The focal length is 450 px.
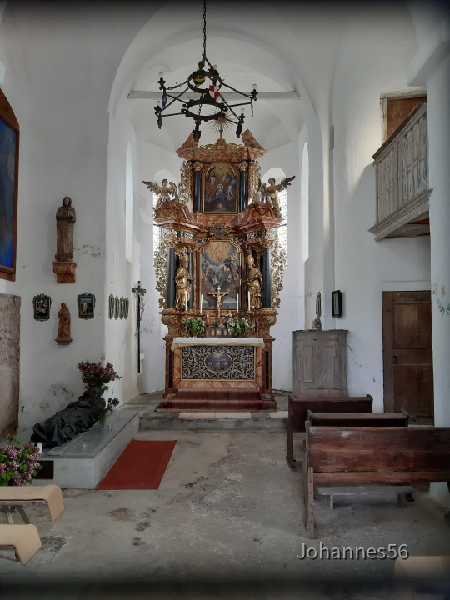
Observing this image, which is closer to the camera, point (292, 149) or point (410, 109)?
point (410, 109)

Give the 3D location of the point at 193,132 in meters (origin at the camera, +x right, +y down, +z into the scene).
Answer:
(-0.53, -2.84, 7.58)

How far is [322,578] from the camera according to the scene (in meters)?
0.86

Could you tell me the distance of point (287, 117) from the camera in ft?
36.3

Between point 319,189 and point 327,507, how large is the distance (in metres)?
6.20

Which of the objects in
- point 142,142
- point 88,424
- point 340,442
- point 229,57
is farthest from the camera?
point 142,142

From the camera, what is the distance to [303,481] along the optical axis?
446cm

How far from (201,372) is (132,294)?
2510 millimetres

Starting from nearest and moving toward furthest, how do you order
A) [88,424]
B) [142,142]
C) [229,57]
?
1. [88,424]
2. [229,57]
3. [142,142]

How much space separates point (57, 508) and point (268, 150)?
1071cm

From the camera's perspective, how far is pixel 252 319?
412 inches

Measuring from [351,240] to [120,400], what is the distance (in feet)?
18.1

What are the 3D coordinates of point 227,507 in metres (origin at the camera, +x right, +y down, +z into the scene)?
(0.03, 1.99, 4.28)

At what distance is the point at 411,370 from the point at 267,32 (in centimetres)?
672

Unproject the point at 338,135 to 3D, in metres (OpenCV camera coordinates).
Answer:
(2.00, -2.90, 7.87)

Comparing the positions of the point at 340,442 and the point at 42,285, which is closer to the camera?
the point at 340,442

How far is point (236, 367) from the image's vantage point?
9.37m

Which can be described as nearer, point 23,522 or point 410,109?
point 23,522

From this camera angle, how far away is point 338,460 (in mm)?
3729

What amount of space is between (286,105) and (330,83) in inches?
98.7

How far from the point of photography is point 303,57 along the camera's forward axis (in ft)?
27.7

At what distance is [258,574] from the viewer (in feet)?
3.01

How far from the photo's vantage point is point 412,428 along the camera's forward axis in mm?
3676
